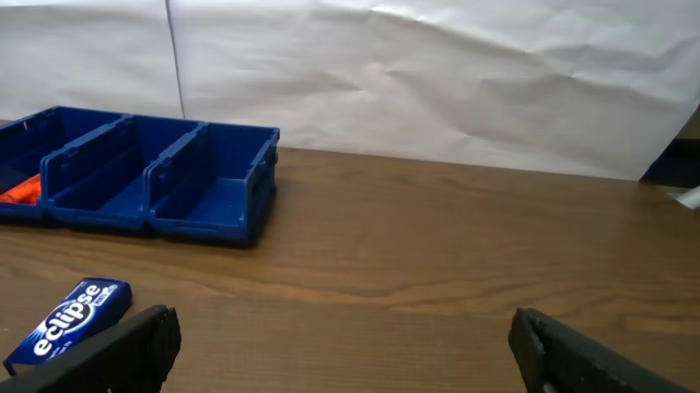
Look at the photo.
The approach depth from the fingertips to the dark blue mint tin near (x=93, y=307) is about 0.12 m.
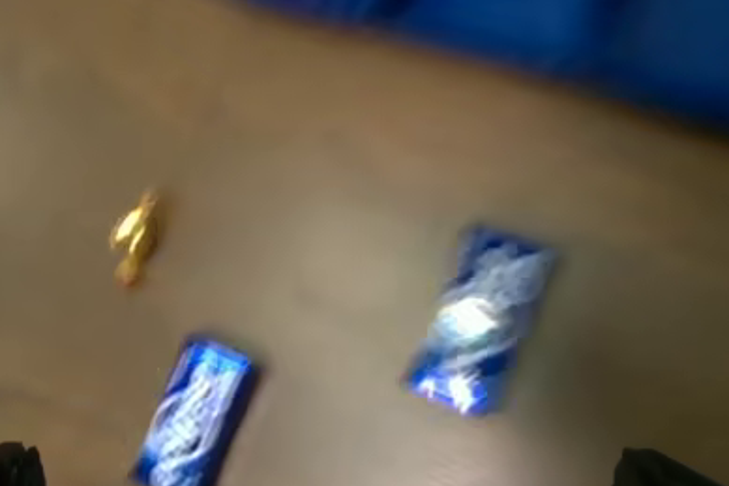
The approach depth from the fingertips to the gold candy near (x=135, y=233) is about 0.23 m.
